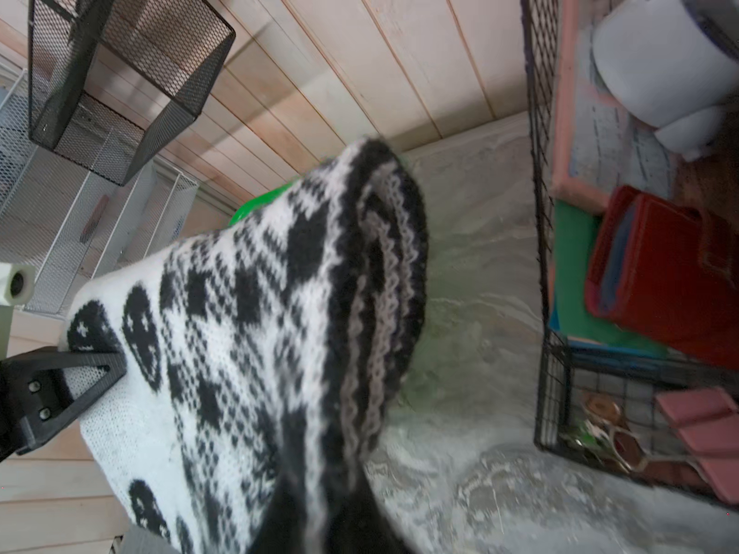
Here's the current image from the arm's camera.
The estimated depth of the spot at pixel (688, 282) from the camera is 194 mm.
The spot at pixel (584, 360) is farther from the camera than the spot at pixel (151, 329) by 75 mm.
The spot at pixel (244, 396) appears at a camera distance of 136 mm.
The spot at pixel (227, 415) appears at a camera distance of 151 mm.
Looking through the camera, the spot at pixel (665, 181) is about 224 mm away.
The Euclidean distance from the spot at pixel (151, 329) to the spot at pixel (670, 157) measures 356 mm.
